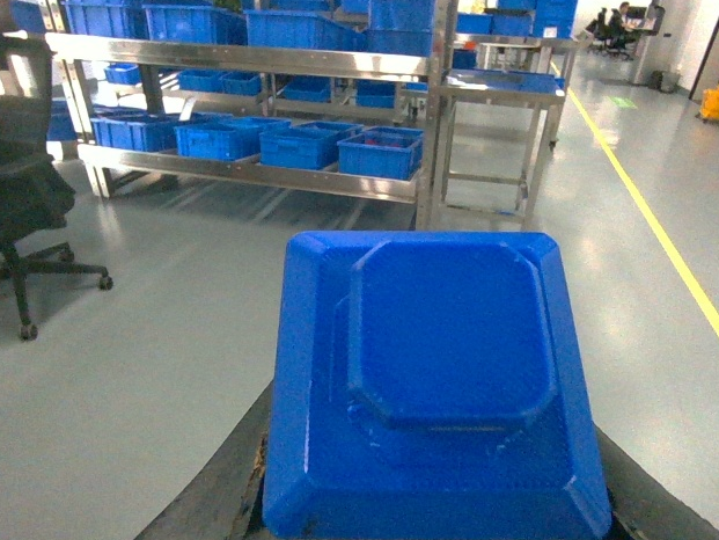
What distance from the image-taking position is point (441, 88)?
2070 millimetres

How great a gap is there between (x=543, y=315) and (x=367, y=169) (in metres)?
2.20

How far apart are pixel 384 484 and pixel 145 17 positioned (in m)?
2.70

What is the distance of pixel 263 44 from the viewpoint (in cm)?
210.5

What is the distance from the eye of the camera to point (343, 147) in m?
2.20

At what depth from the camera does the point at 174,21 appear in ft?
6.94

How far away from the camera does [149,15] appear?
7.010 ft

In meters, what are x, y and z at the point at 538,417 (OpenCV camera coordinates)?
(0.024, 0.020, 0.061)

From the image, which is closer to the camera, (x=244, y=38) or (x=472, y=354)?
(x=472, y=354)

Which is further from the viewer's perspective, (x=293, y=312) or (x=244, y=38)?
(x=244, y=38)

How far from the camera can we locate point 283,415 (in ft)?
0.21

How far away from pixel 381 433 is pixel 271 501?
1.7cm

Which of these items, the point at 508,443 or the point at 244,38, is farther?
the point at 244,38

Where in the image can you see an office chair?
[26, 189]

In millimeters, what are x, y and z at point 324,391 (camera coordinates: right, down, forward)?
(-5, 16, 63)

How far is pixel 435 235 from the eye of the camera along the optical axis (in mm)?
74

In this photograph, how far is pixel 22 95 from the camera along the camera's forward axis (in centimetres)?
174.5

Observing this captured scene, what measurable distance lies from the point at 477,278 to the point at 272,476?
0.129ft
